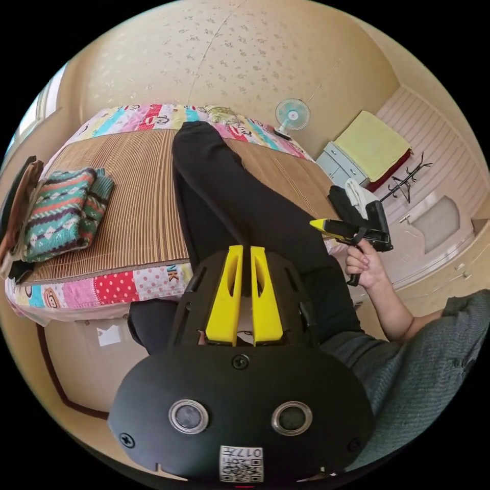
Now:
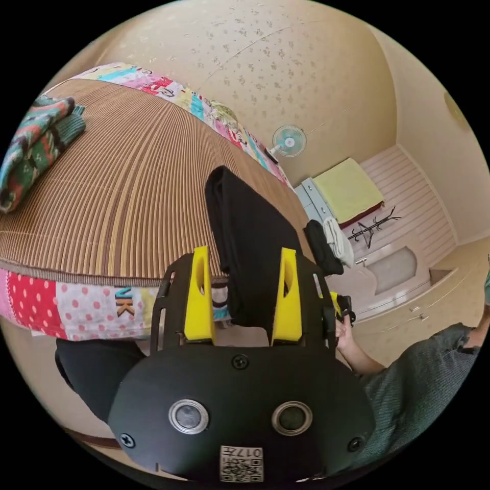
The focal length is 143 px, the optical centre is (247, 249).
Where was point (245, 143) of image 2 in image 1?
[249, 133]
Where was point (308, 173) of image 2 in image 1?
[327, 137]
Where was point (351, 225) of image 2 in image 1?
[386, 181]
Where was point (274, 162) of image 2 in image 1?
[286, 138]
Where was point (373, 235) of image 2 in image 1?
[410, 187]
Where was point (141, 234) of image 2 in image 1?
[177, 235]
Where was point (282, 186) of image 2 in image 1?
[298, 161]
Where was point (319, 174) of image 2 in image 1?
[339, 135]
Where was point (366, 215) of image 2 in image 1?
[399, 167]
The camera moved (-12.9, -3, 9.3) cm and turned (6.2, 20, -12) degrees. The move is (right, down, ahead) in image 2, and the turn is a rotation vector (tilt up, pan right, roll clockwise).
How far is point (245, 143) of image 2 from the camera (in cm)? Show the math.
In image 1: (249, 133)
Lens distortion: too large to triangulate
Depth by eye ≈ 96.7 cm
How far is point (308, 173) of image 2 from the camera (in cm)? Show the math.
In image 1: (327, 137)
Lens distortion: too large to triangulate
Depth by eye ≈ 219.1 cm
